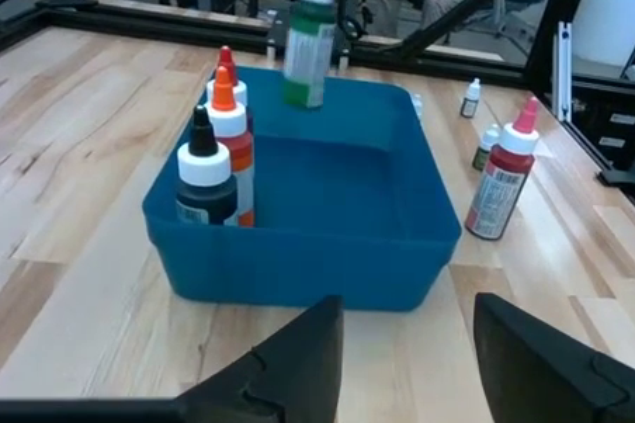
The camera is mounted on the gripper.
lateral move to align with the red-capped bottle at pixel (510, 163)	Right 9.6 centimeters.
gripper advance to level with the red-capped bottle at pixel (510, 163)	25.3 centimeters.
